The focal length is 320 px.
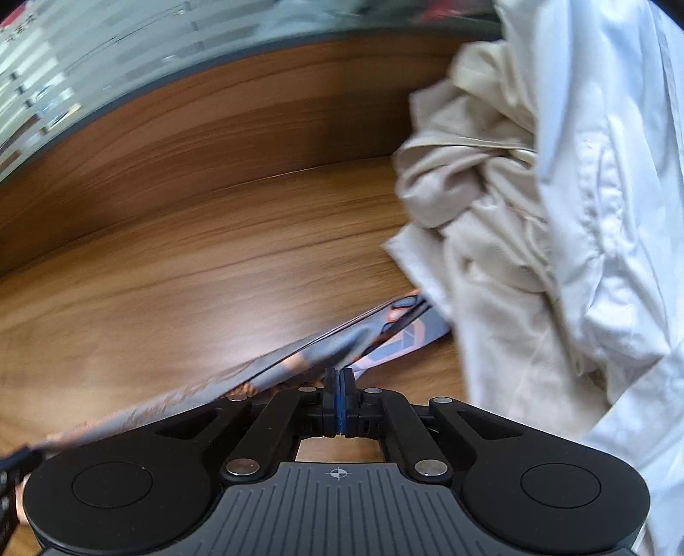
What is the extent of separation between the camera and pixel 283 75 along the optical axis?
21.0 cm

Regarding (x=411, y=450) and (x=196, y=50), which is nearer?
(x=411, y=450)

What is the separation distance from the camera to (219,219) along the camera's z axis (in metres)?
0.276

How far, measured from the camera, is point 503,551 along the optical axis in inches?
1.31

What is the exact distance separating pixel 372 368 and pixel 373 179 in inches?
6.81

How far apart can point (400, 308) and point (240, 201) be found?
7.45 inches

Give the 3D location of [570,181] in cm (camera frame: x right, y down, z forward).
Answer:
(10.2, -5.3, 11.3)

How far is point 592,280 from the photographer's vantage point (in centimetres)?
11.0

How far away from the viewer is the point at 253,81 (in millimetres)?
211

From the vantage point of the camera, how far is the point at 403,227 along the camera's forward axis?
22.2 cm

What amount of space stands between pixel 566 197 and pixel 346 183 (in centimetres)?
19.9

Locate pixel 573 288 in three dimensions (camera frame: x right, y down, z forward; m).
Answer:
(0.106, -0.004, 0.122)

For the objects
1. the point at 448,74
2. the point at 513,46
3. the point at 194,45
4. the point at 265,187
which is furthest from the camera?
the point at 265,187

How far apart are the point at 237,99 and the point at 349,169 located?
12.5cm

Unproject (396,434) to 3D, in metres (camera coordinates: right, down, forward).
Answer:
(0.012, 0.033, 0.071)

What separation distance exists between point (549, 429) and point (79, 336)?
39.6 cm

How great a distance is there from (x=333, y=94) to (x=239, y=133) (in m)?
0.092

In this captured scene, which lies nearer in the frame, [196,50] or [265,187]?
[196,50]

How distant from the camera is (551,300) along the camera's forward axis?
16.7 centimetres

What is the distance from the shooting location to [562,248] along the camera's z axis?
124 mm

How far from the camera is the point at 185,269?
0.827ft

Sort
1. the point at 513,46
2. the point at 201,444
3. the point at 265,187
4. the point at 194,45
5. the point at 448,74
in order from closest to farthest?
the point at 201,444
the point at 513,46
the point at 194,45
the point at 448,74
the point at 265,187

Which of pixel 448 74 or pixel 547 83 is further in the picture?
pixel 448 74
